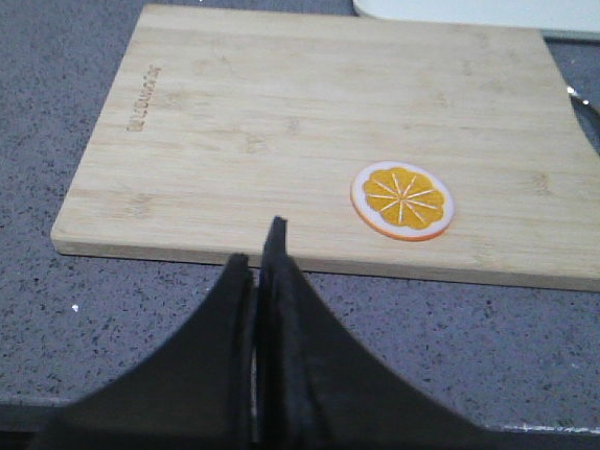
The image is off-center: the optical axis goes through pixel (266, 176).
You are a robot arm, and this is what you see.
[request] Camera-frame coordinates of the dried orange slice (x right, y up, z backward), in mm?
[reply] (78, -14, -297)
